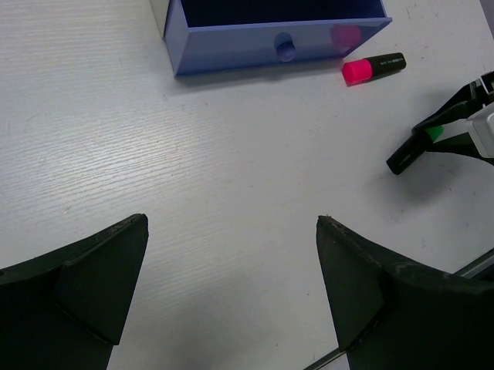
Side to side, the width of the pink highlighter is about 2.8 cm.
The distance between the camera and the pink highlighter comes out to 38.0 cm.
